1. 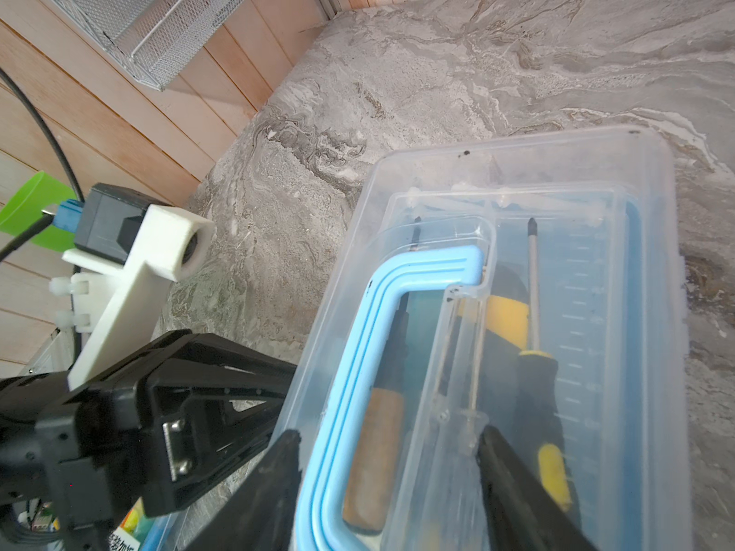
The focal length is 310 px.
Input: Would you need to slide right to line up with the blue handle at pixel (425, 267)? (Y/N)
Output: Y
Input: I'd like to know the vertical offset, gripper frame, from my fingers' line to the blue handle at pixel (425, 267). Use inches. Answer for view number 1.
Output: 0.8 in up
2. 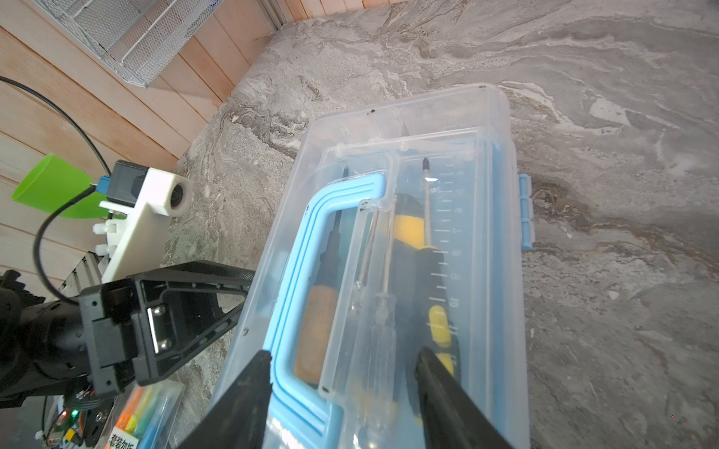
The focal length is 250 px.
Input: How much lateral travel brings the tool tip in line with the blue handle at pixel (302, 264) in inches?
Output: 0.8 in left
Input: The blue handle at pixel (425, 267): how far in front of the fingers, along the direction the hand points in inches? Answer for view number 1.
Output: 2.8 in
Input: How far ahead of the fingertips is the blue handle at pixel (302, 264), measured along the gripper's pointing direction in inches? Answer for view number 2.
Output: 1.9 in
